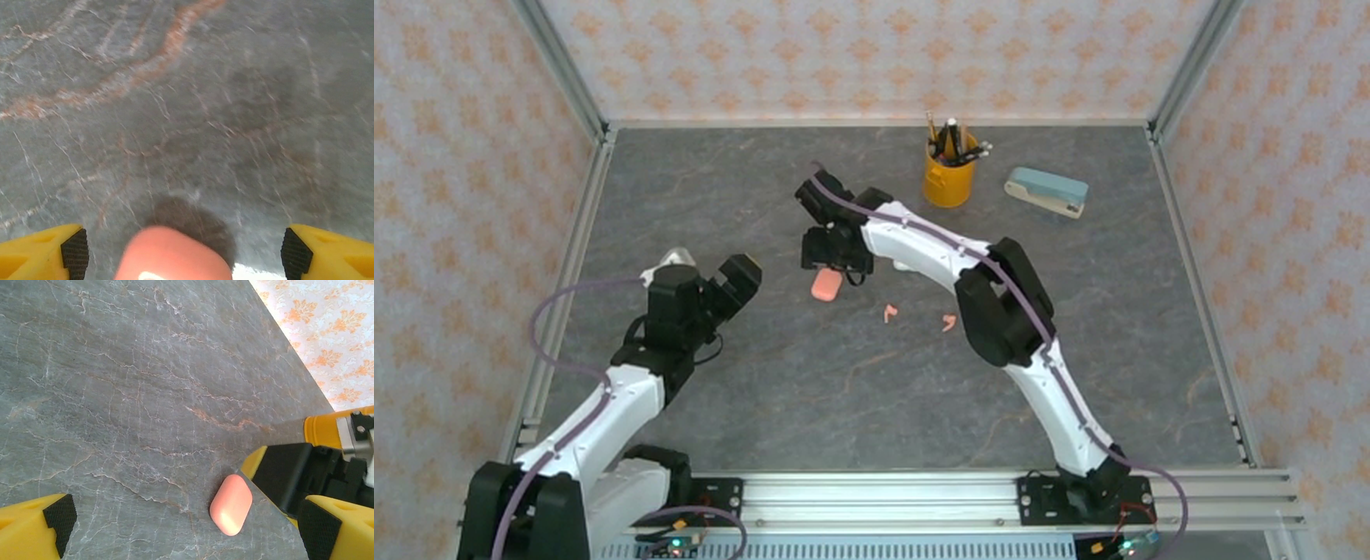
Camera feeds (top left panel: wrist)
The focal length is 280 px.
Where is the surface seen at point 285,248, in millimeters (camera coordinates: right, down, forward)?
(32, 35, 92)

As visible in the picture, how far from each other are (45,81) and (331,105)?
118 millimetres

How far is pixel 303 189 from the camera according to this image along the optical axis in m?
0.11

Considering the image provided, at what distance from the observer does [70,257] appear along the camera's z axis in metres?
0.08

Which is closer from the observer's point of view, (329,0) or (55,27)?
(329,0)

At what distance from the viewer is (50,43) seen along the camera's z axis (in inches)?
4.71

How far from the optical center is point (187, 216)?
0.12 meters

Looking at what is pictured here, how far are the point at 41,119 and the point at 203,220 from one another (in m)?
0.09

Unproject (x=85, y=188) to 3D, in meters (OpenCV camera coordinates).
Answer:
(-0.046, 0.022, 0.127)

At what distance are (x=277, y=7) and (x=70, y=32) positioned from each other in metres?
0.08

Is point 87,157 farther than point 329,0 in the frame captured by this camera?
Yes

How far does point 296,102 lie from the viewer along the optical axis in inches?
4.02

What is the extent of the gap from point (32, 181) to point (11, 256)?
0.229 ft

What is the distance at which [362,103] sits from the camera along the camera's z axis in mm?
97

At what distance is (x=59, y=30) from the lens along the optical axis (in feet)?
0.39

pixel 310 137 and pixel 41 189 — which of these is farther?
pixel 41 189

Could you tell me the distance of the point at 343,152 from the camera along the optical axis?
101mm

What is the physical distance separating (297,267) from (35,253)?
0.07 meters

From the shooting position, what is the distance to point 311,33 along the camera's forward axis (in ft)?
0.32

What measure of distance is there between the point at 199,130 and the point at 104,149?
4.3cm

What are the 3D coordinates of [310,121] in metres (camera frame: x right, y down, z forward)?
(0.045, -0.007, 0.102)
